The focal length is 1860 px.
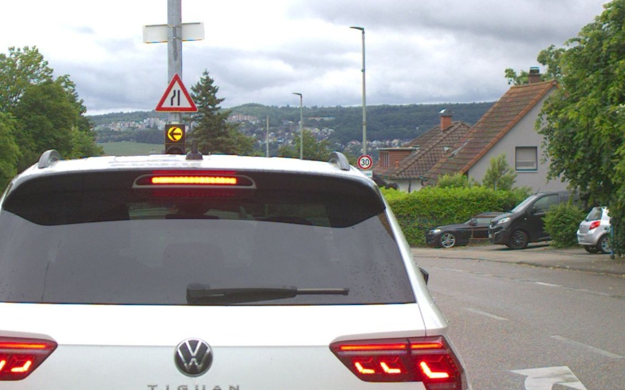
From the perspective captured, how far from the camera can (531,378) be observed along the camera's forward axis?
15966mm

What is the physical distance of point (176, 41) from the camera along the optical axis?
3554cm

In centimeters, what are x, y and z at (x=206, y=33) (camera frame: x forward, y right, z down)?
(3568, -204, -309)

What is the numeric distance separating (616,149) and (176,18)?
53.8 feet

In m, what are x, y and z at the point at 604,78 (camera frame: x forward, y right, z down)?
(48.00, 7.49, -2.98)

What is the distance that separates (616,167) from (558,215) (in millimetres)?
13587

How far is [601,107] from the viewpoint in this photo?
47.9 metres

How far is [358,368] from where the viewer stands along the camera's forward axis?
5.40 m

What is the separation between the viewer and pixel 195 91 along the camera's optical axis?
35351mm

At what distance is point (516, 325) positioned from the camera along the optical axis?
22.8 metres

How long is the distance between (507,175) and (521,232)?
42.6ft

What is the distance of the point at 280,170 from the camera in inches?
237

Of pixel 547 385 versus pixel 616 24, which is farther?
pixel 616 24

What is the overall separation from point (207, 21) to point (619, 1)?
58.1 ft

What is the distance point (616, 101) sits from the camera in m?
47.7

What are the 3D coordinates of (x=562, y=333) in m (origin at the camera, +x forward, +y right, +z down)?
(21.70, 2.91, 1.61)

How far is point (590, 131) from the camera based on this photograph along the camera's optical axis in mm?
48228

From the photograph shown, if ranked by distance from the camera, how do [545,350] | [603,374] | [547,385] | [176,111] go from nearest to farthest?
[547,385]
[603,374]
[545,350]
[176,111]

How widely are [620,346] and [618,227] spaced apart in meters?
36.3

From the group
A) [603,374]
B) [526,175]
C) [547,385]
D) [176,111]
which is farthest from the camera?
[526,175]

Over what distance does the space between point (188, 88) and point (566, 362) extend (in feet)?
61.1

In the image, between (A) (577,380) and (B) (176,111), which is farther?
(B) (176,111)
